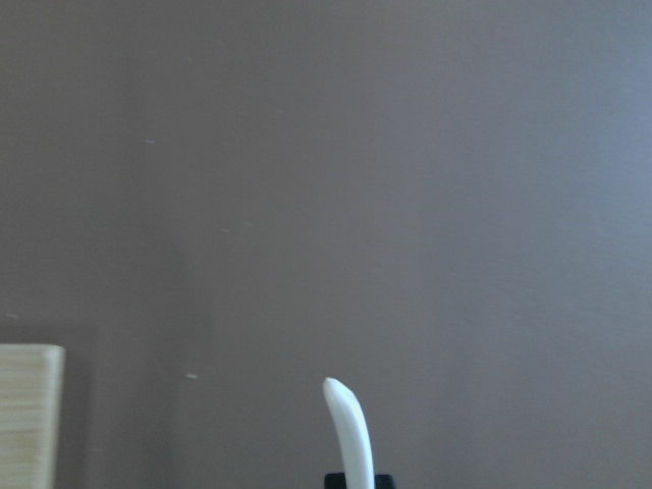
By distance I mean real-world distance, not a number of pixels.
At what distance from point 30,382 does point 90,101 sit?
0.409ft

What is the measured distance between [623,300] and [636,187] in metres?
0.070

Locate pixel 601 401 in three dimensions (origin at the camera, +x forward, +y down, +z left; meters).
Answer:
(0.287, 0.094, -0.167)

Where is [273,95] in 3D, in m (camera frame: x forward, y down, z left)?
(0.236, -0.076, 0.026)

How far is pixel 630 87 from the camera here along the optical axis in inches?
11.46

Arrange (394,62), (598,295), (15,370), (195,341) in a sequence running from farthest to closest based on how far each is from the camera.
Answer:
(598,295), (394,62), (195,341), (15,370)

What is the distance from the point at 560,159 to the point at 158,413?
25.8 centimetres

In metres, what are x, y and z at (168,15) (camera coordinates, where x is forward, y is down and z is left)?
(0.223, -0.109, 0.074)

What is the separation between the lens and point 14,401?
19.3 cm

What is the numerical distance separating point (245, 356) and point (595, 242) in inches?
8.54

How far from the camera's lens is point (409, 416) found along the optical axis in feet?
0.833

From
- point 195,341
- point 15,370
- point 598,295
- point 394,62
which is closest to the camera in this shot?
point 15,370

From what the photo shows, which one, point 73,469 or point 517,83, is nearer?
point 73,469

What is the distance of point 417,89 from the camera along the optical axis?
0.256m

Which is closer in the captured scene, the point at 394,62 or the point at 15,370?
the point at 15,370

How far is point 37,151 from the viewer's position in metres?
0.209

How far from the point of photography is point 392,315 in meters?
0.252

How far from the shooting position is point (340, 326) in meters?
0.245

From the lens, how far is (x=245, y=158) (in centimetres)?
23.2

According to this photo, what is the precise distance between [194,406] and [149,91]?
150 millimetres

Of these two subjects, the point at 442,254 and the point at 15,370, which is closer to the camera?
the point at 15,370

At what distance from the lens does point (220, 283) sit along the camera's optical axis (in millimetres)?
228

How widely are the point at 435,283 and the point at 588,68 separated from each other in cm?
16.2
